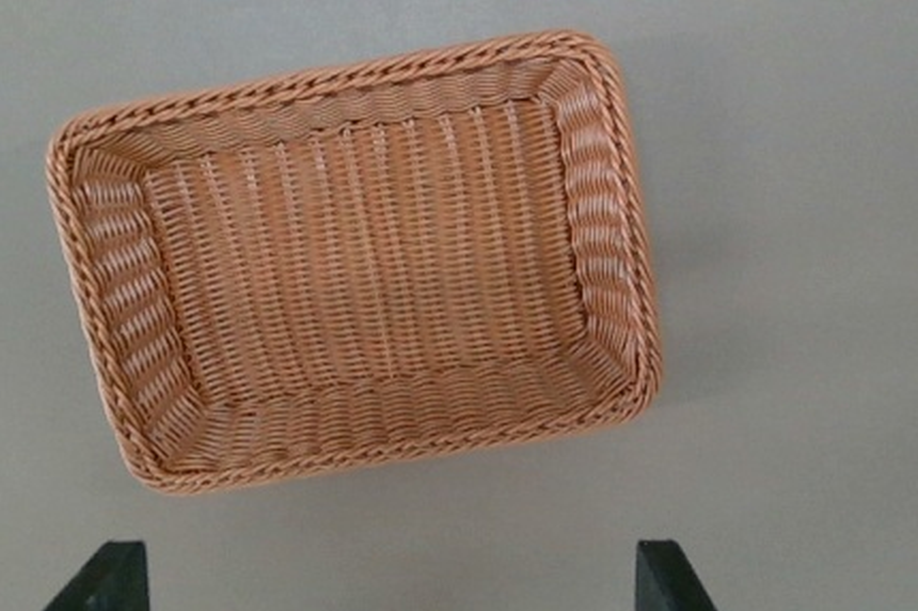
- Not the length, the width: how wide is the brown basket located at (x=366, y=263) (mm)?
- 241 mm
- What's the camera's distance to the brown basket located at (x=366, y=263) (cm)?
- 55.4 cm
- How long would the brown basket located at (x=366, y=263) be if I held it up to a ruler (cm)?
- 33.9 cm
